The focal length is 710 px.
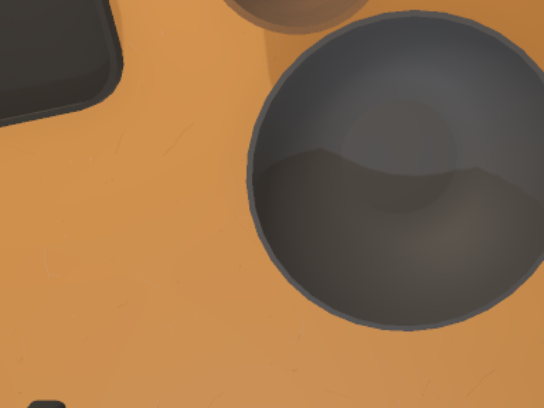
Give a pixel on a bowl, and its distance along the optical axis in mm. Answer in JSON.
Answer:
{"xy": [410, 170], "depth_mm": 402}

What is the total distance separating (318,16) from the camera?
0.303 m

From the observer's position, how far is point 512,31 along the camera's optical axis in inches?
15.02

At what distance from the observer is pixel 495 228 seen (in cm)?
39.0

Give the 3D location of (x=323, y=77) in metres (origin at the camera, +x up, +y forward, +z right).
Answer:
(0.067, 0.372, 0.027)

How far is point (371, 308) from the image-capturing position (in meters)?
0.383

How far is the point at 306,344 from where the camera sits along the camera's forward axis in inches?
17.27

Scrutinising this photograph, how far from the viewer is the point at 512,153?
0.381 m

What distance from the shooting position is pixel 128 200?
0.419 m

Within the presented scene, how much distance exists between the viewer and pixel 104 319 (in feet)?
1.445

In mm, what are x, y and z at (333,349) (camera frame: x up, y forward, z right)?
(-88, 438, 38)
